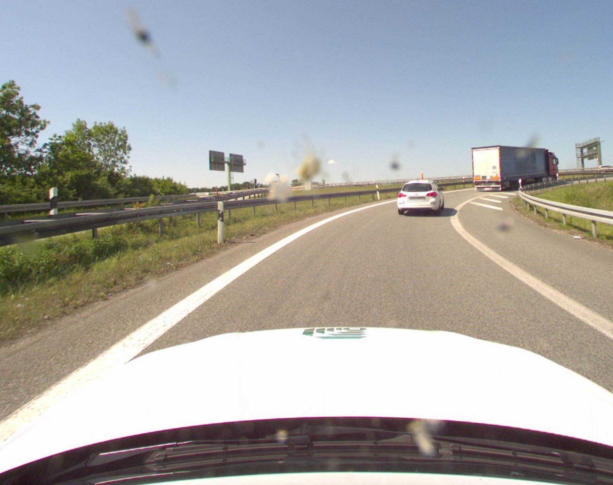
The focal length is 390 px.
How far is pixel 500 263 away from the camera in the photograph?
7294mm

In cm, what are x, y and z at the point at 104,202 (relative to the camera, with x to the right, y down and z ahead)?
(-1312, -269, 2628)

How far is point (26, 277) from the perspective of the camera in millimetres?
6450

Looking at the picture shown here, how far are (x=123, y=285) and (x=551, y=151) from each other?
47.9 m

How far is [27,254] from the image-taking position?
7.24 metres

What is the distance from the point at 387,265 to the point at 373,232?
452 cm

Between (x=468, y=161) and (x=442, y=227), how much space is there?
24545mm

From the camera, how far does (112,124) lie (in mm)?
33796

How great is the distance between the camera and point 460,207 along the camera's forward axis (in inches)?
790

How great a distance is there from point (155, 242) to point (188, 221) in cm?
408

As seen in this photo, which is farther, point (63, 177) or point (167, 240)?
point (63, 177)

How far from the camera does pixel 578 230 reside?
11.5 meters

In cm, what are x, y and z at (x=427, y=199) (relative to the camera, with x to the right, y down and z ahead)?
(486, -167, 1513)

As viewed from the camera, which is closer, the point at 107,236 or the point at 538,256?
the point at 538,256

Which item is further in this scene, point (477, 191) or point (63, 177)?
point (477, 191)

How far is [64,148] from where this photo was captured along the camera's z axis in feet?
98.7

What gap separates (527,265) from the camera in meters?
7.06

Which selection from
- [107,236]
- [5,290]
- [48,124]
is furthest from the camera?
[48,124]

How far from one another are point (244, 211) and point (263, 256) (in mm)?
9987

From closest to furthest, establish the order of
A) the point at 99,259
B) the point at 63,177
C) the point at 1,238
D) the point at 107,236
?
1. the point at 1,238
2. the point at 99,259
3. the point at 107,236
4. the point at 63,177

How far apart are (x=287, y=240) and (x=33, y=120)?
27.4m

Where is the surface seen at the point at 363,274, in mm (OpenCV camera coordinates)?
(976, 505, 6627)

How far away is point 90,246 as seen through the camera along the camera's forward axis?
26.9ft
